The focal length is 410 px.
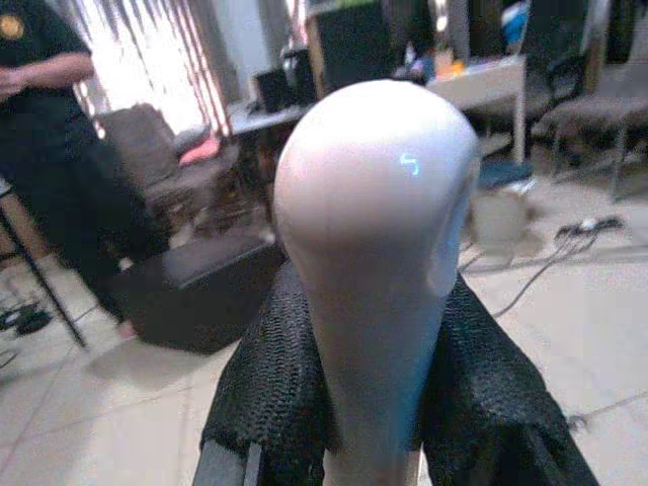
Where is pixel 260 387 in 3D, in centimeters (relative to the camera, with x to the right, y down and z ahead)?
(-1.0, 2.1, 6.0)

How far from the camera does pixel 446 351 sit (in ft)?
0.210

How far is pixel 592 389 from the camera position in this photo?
3.034 feet

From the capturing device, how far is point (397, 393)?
61 millimetres

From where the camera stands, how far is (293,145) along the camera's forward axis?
2.59 inches

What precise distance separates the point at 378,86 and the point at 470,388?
0.164ft

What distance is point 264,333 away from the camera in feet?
0.216

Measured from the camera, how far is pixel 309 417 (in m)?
0.057

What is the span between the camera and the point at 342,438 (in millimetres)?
71

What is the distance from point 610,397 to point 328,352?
3.627ft

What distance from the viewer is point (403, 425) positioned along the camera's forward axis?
6.7 centimetres

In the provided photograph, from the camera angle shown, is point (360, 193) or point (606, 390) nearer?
point (360, 193)

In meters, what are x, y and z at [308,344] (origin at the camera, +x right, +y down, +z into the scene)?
(-0.003, 0.015, 0.061)

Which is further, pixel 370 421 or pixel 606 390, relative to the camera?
pixel 606 390

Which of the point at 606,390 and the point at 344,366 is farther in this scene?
the point at 606,390
